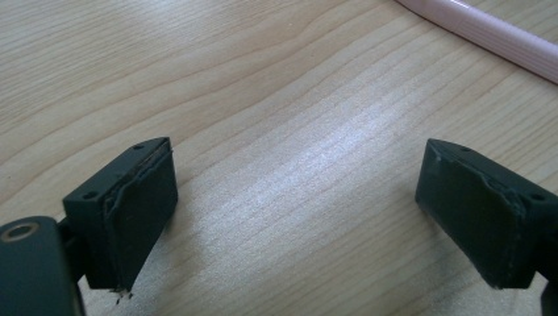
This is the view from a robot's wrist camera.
Can you tell me which is farther away, the spot at (369, 124) or the spot at (492, 273)? Answer: the spot at (369, 124)
Tell me the distance from the viewpoint to the spot at (199, 113). Use centimeters. Answer: 11.4 centimetres
Which is closest to the camera between the spot at (295, 167) and the spot at (465, 188)? Answer: the spot at (465, 188)
what depth is the spot at (103, 87) at
Use centimeters. Answer: 11.9 centimetres
please estimate depth for the spot at (234, 69)
Use centimeters. Answer: 12.4 centimetres
how far the spot at (234, 69) from the spot at (465, 188)
Use centimeters. Answer: 9.6 centimetres
